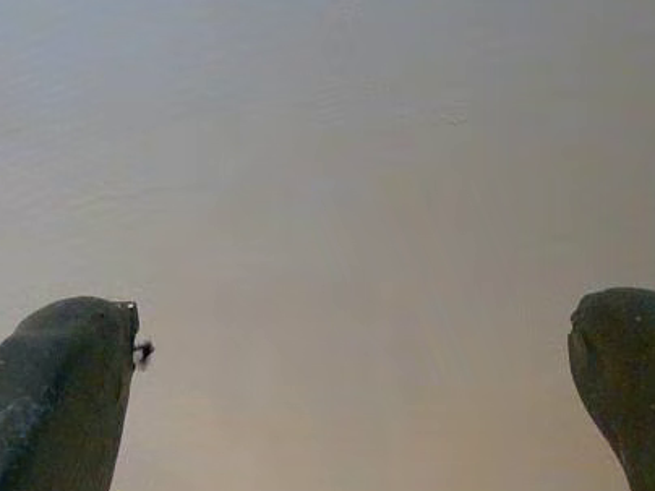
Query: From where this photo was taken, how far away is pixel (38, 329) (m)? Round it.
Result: From the lens, pixel (38, 329) is about 0.08 m away.
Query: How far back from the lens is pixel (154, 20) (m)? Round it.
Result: The estimated depth of pixel (154, 20) from the camera is 0.25 m.
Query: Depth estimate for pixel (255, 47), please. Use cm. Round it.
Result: The z-distance from the camera to pixel (255, 47) is 26 cm.
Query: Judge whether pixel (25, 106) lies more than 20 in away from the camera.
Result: no
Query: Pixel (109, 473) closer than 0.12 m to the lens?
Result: yes
